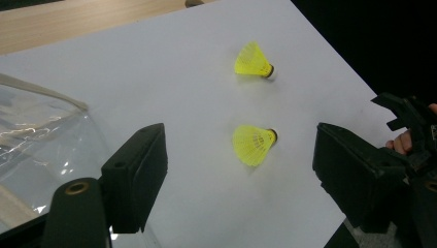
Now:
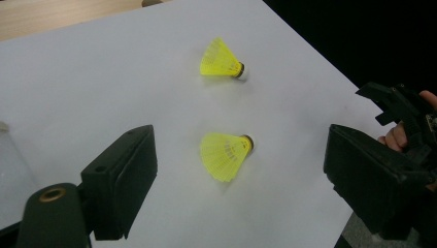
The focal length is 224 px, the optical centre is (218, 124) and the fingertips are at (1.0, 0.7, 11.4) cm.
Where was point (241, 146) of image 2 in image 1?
[268, 138]
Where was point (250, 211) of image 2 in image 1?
[271, 191]
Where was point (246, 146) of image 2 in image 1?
[272, 138]
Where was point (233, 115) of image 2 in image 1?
[261, 110]
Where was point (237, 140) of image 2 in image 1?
[264, 132]
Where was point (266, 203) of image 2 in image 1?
[284, 186]
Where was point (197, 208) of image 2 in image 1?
[227, 185]
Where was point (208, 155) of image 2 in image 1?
[239, 143]
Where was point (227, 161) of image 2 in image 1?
[254, 149]
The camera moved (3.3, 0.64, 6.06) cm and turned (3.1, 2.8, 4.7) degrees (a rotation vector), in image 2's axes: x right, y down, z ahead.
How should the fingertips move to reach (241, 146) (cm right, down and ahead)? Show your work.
Same point in image 1: (268, 138)
Lens distortion: small
Without the rotation = (268, 138) rotated by (-3.1, -2.8, -4.7) degrees = (258, 146)
Parallax in x = 258 - 241 = 17 px
Pixels from centre = 258 - 218 = 40 px
Depth = (focal length * move right - pixels from centre * move ahead) / parallax = (224 * 3.3 - 40 * 6.06) / 17 = (739.2 - 242.4) / 17 = 496.8 / 17 = 29.2 cm
Right of the camera = (x - centre x) * depth / focal length = (241 - 218) * 29.2 / 224 = 3.0 cm
Down from the camera = (y - centre y) * depth / focal length = (146 - 124) * 29.2 / 224 = 2.9 cm
From the fingertips = (right, down, depth) - fingertips = (3.0, 2.9, 29.2) - (1.0, 0.7, 11.4) = (2.0, 2.2, 17.8) cm
Would the fingertips close on that exact spot? no
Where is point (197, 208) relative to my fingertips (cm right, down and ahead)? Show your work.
Same point in image 1: (227, 185)
Lens distortion: small
Without the rotation = (227, 185) rotated by (-3.1, -2.8, -4.7) degrees = (222, 198)
Parallax in x = 222 - 197 = 25 px
Pixels from centre = 222 - 218 = 4 px
Depth = (focal length * move right - pixels from centre * move ahead) / parallax = (224 * 3.3 - 4 * 6.06) / 25 = (739.2 - 24.24) / 25 = 714.96 / 25 = 28.6 cm
Right of the camera = (x - centre x) * depth / focal length = (197 - 218) * 28.6 / 224 = -2.7 cm
Down from the camera = (y - centre y) * depth / focal length = (208 - 124) * 28.6 / 224 = 10.7 cm
From the fingertips = (right, down, depth) - fingertips = (-2.7, 10.7, 28.6) - (1.0, 0.7, 11.4) = (-3.7, 10.0, 17.2) cm
Would the fingertips close on that exact spot? no
